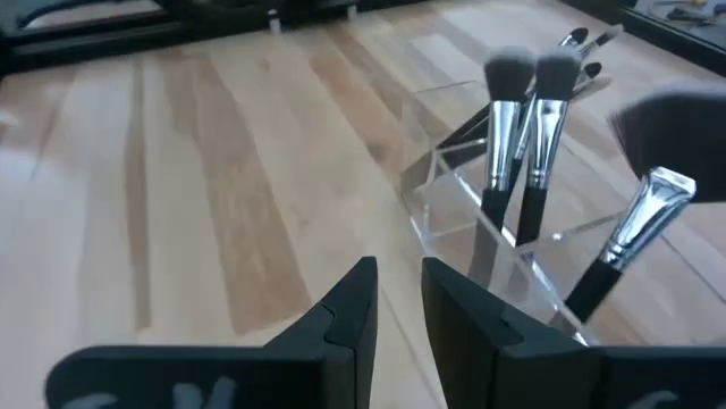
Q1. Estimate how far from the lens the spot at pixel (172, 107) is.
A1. It's 35.6 centimeters away.

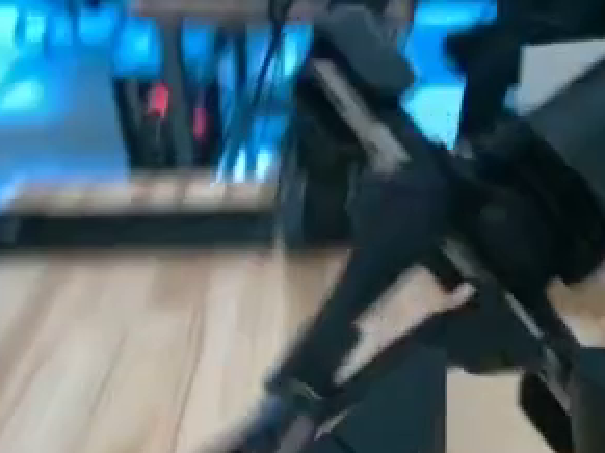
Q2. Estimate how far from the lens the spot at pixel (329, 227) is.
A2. It's 77.3 centimeters away.

